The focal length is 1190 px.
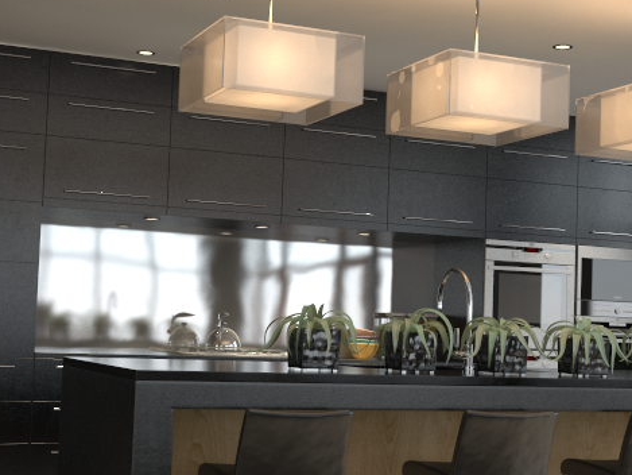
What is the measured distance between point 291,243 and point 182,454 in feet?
12.4

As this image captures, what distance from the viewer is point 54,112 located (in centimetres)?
674

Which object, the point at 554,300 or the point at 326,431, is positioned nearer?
the point at 326,431

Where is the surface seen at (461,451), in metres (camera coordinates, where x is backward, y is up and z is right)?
(-4.03, -0.73, 0.50)

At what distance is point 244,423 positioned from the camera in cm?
371

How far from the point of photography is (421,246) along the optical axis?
837 centimetres

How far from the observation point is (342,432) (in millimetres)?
3839

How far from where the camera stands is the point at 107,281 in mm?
7494

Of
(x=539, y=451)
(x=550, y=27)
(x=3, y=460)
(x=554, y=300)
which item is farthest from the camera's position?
(x=554, y=300)

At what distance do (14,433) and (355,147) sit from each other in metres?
2.67

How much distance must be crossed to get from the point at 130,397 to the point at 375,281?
15.1ft

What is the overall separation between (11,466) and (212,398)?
316 centimetres

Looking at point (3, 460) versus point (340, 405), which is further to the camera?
point (3, 460)

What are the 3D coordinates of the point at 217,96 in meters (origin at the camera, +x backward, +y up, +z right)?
(-4.48, 0.53, -0.37)

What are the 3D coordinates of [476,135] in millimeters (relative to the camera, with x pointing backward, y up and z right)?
(-5172, 442, 698)

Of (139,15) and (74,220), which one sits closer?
(139,15)

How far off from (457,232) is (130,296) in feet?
7.02

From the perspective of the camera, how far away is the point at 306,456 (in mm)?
3797

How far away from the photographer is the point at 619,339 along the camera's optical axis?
811 cm

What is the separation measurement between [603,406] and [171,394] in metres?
1.64

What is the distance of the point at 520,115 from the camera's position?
4.63 m

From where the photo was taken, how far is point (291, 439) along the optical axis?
376 centimetres

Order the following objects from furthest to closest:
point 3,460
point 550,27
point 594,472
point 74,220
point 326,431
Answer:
1. point 74,220
2. point 3,460
3. point 550,27
4. point 594,472
5. point 326,431
